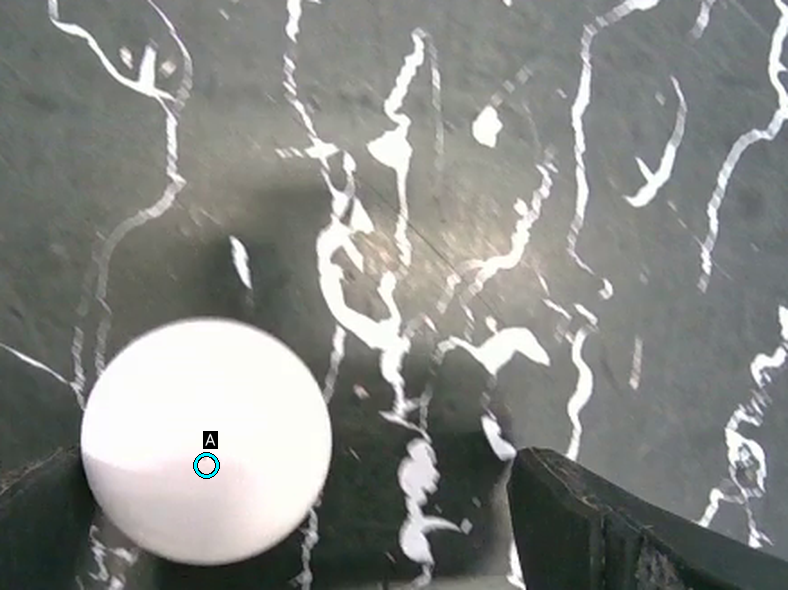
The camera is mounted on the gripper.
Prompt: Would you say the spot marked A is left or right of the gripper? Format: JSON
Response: {"result": "left"}

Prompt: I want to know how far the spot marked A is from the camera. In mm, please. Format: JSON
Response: {"result_mm": 134}

